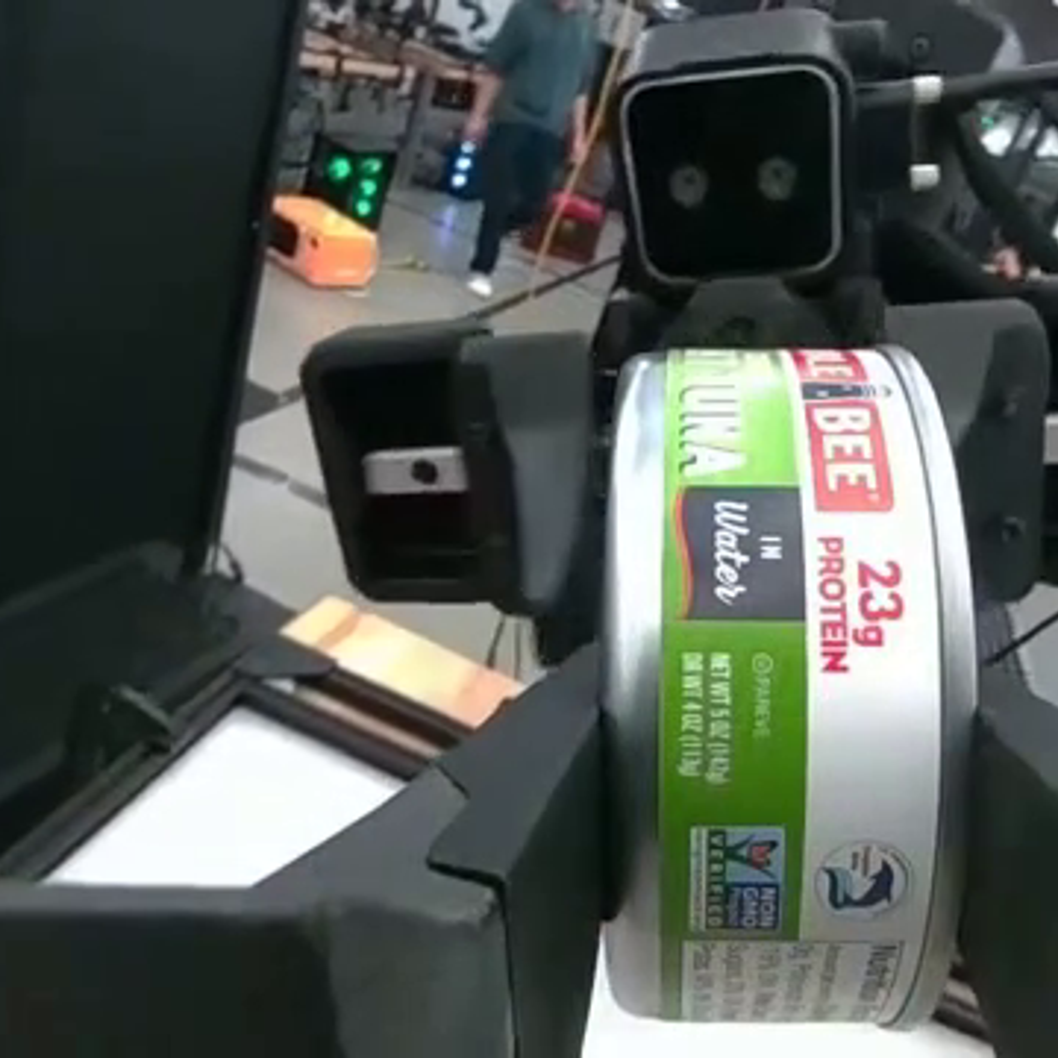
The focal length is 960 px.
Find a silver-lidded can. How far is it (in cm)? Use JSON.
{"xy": [786, 633], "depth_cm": 8.5}
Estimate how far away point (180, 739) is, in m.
0.678
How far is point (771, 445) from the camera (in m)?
0.094
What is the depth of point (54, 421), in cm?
144.4
